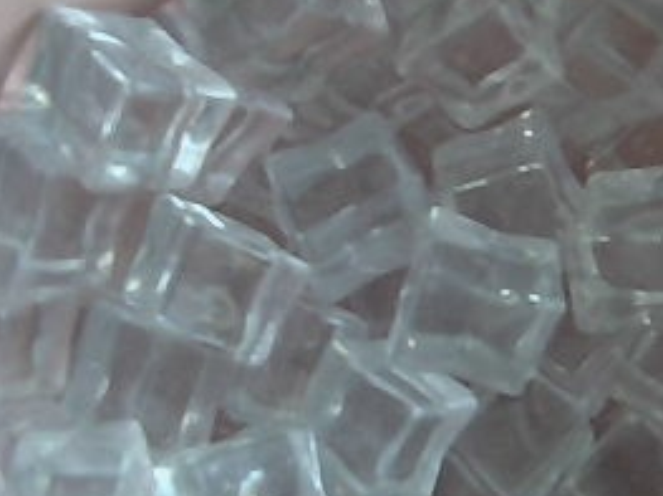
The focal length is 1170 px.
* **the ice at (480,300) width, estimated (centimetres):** 2.7
